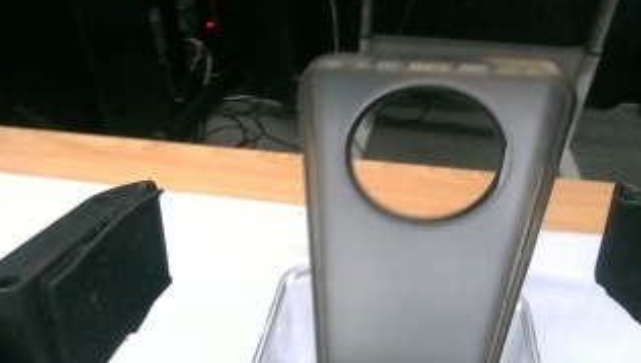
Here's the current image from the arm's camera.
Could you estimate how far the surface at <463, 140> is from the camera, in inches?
Approx. 69.1 inches.

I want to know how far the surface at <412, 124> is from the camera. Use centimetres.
Approx. 187.7 centimetres.

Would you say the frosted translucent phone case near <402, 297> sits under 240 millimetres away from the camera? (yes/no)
Yes.

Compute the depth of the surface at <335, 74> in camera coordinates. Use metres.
Approx. 0.132 metres.

